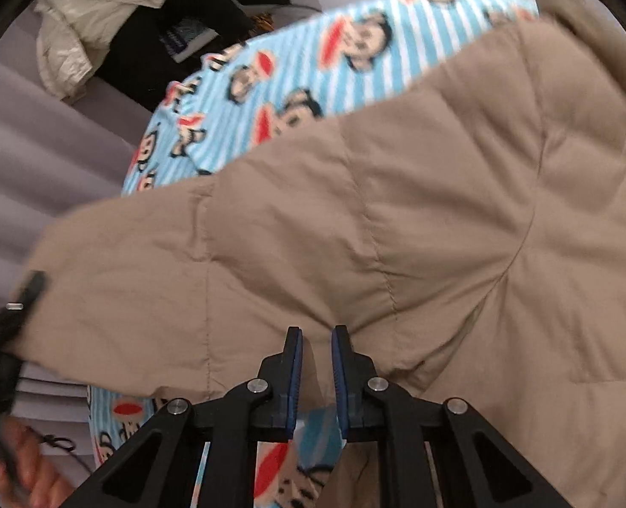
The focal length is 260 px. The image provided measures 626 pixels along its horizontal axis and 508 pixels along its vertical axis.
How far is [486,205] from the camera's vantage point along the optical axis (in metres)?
0.103

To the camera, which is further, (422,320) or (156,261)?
(156,261)

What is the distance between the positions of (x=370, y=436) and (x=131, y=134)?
82.9 cm

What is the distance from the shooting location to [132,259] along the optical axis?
0.526 ft

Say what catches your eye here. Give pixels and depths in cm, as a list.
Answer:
- tan puffer coat (407,218): 11.6 cm

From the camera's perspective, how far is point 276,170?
0.151 meters

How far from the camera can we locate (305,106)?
181 millimetres

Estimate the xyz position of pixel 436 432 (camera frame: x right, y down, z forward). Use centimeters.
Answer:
(3.8, 5.4, 6.0)

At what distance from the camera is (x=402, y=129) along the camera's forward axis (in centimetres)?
12.3

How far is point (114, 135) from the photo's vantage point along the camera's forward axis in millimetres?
514

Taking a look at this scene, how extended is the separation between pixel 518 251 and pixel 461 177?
45 mm

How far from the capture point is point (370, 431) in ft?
0.203

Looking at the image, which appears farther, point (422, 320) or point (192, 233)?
point (192, 233)

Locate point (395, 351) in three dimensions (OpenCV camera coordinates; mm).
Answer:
(37, 43, 107)

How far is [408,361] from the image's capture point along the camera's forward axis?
0.335ft

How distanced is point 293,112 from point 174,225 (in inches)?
4.88

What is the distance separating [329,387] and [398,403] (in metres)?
0.059
